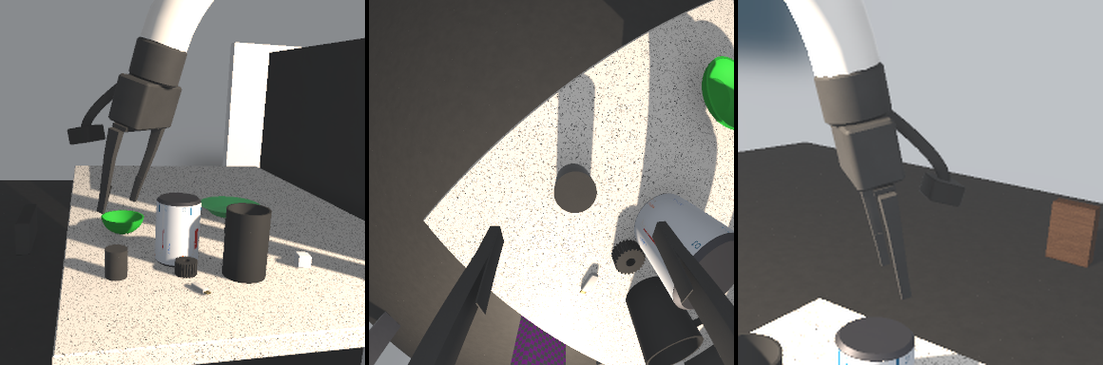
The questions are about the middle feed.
The mug at (662,324) lies at roughly 15.3 cm from the camera.
Straight-line distance, the spot at pixel (402,134) to the can at (696,237): 155.4 cm.
The plug at (588,282) is at a depth of 22.4 cm.
From where the picture was taken, the spot at pixel (635,197) is about 20.4 cm away.
Of the bowl at (728,93) and the can at (696,237), the more remote from the camera is the bowl.
The additional distance from the camera to the gear at (626,253), beyond the cylinder at (575,188), is 3.6 cm.
